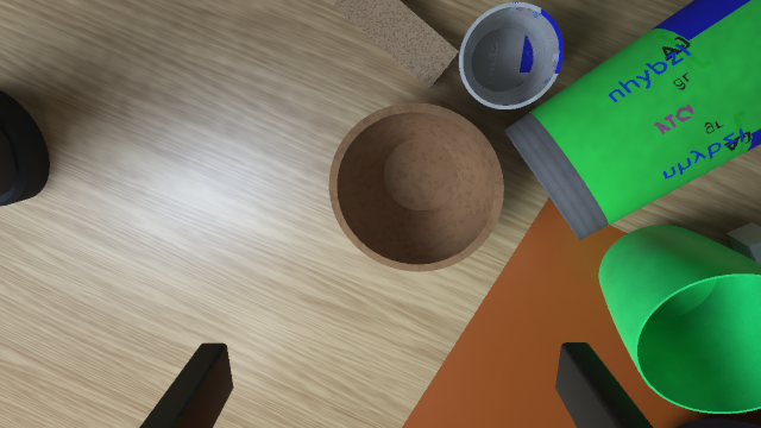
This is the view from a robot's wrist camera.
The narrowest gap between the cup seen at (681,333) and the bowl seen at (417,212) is 7.4 cm.
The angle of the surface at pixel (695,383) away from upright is 2 degrees.
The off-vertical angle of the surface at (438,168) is 90 degrees.
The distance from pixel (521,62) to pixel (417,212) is 10.6 cm.
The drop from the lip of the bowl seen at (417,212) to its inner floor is 4.0 cm.
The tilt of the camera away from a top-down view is 22 degrees.
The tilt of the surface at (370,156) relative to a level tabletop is 56 degrees.
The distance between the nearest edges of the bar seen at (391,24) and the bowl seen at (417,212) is 1.5 cm.
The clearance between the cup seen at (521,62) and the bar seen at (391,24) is 0.4 cm.
